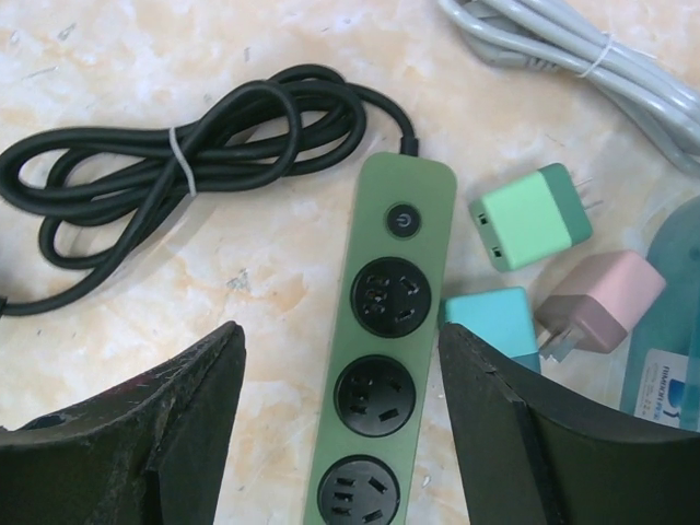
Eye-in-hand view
[INFO] pixel (479, 494) ↔ pixel (501, 293) distance (centimeters): 13.1
[INFO] nearer item, pixel (479, 494) vs pixel (418, 234): pixel (479, 494)
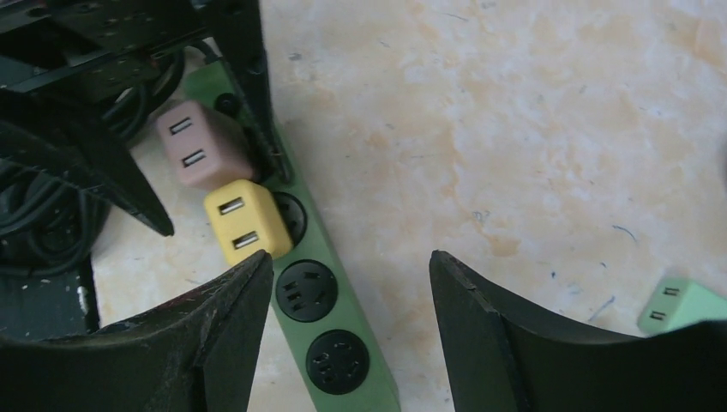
[INFO] pixel (604, 104) ↔ pixel (82, 281) distance (centimeters): 38.3
[INFO] nearer item, pixel (604, 104) vs pixel (689, 303): pixel (689, 303)
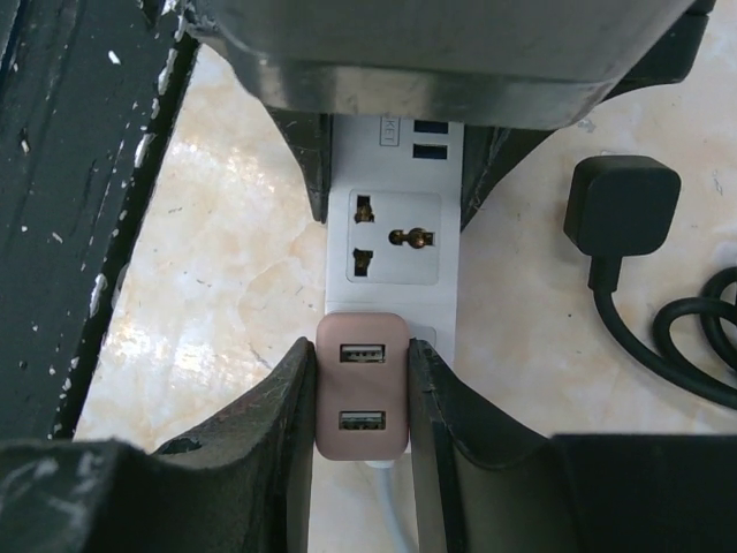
[INFO] pixel (173, 110) ↔ pixel (716, 38) distance (centimeters): 23.5
[INFO] nearer item, pixel (408, 143) vs pixel (686, 130): pixel (408, 143)
